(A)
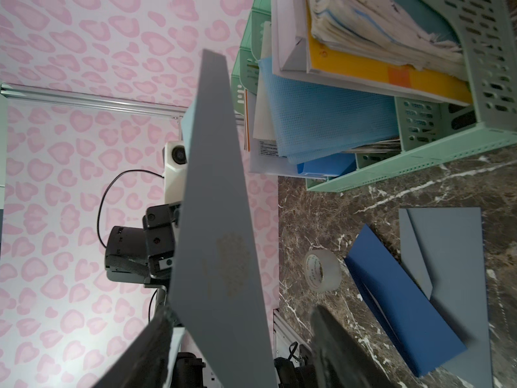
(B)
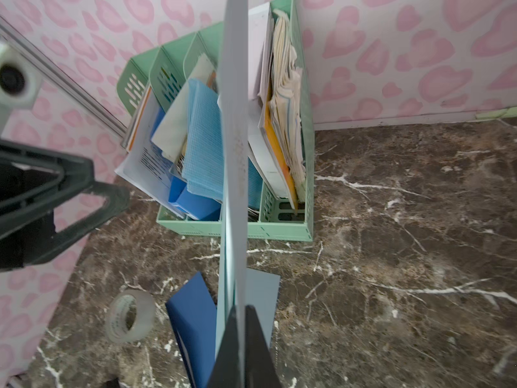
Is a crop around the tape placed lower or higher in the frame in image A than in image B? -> Higher
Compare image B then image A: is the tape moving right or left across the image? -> Right
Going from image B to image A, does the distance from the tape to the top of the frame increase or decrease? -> Decrease
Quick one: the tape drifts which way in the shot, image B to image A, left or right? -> Right
